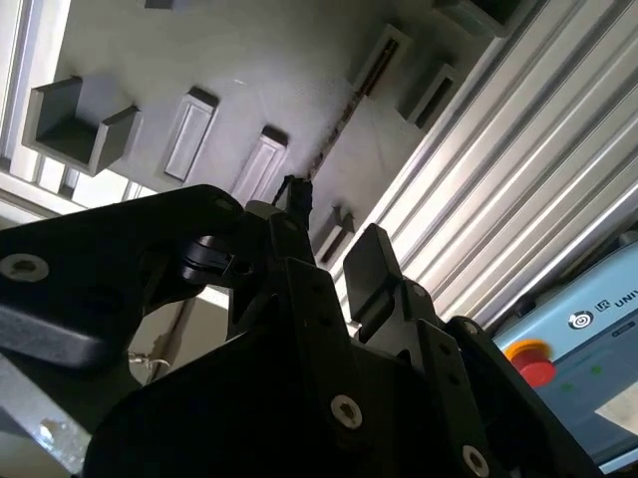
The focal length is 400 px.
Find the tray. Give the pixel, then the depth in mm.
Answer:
(229, 59), 221 mm

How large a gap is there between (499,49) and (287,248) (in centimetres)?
20.1

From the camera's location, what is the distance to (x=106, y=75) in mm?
225

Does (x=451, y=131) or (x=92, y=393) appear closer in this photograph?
(x=92, y=393)

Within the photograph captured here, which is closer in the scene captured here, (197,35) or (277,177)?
(197,35)

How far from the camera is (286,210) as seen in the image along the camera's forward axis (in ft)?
0.42

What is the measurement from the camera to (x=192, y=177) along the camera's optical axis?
257 mm

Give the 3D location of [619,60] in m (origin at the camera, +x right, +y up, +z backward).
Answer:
(0.178, 0.105, -0.230)

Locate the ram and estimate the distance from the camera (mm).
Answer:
[344, 115], 235 mm

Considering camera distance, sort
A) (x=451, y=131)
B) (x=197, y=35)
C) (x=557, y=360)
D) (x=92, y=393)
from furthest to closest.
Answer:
(x=557, y=360) > (x=451, y=131) > (x=197, y=35) > (x=92, y=393)

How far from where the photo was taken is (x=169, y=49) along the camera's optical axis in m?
0.22

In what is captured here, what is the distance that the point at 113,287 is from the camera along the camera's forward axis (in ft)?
0.23

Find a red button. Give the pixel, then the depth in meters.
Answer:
(533, 363), 0.289 meters

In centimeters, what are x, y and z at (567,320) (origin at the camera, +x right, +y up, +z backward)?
(18.6, -6.1, -29.0)

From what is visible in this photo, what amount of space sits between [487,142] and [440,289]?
0.12 metres

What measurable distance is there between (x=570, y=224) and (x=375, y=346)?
245 millimetres

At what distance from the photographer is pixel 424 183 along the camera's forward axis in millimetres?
269

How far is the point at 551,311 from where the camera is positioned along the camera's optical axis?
0.29 metres

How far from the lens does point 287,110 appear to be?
236 mm
